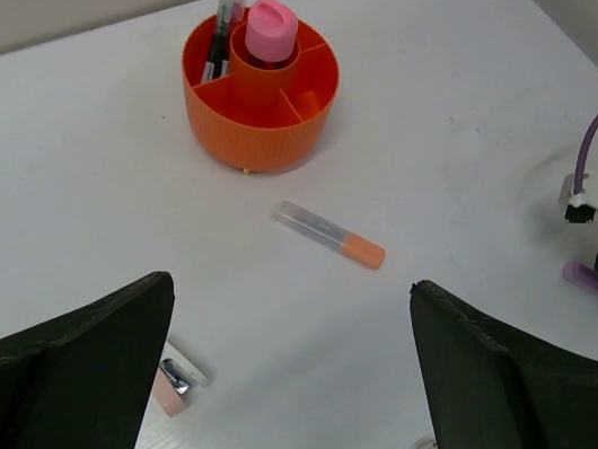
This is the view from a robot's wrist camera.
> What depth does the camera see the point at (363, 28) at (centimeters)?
It's about 60.4 cm away.
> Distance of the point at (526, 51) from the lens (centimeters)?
64.8 cm from the camera.
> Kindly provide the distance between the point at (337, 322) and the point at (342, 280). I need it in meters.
Looks like 0.043 m.
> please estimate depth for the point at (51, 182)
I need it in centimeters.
43.6 cm, roughly.
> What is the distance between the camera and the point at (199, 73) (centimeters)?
The point at (199, 73) sits about 44.1 cm away.
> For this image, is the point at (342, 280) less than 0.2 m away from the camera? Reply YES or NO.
NO
